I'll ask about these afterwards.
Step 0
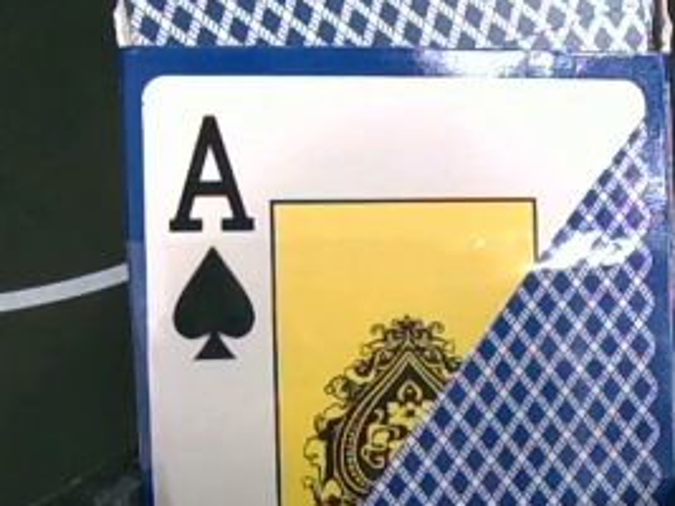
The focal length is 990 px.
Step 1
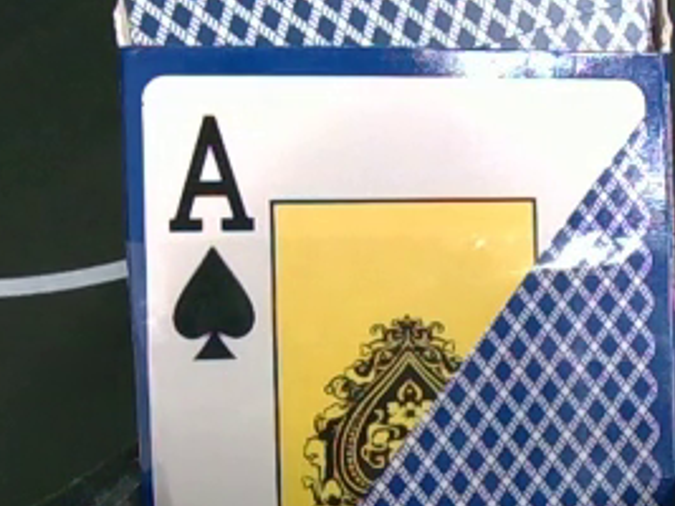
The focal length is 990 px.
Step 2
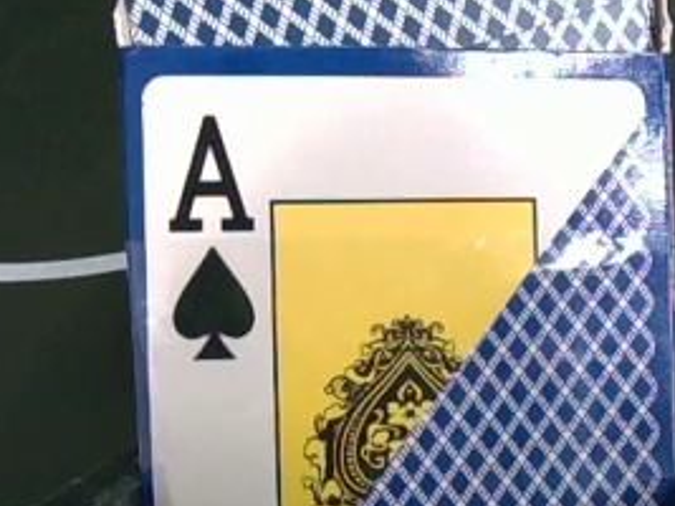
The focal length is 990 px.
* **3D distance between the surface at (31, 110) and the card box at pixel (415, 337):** 16.7 centimetres
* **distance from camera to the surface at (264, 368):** 11.5 centimetres
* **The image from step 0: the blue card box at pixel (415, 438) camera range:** 10.8 centimetres
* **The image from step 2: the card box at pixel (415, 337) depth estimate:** 11.4 centimetres
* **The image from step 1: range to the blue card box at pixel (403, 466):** 11.3 centimetres
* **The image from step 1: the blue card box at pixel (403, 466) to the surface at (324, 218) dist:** 3.0 centimetres
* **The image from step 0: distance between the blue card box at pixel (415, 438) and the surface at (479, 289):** 1.8 centimetres
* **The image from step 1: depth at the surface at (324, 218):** 11.6 centimetres
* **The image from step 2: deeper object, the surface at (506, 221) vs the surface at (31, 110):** The surface at (31, 110)
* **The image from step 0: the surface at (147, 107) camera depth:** 11.1 centimetres
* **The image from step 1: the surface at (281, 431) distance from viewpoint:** 11.4 centimetres
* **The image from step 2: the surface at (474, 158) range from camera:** 11.6 centimetres
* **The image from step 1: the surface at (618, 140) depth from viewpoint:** 11.6 centimetres
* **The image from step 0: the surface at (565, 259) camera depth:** 10.8 centimetres
